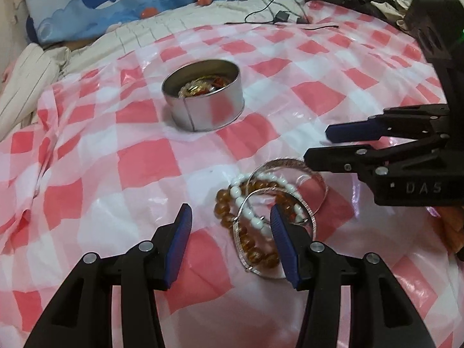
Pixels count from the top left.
* **the round silver tin at (x=204, y=97) to the checked plastic cloth at (x=102, y=174) straight line:** 12.7 cm
* **the round silver tin at (x=204, y=97) breadth:** 8.8 cm
* **depth order the checked plastic cloth at (x=102, y=174) vs the round silver tin at (x=204, y=97) - farther:** The round silver tin
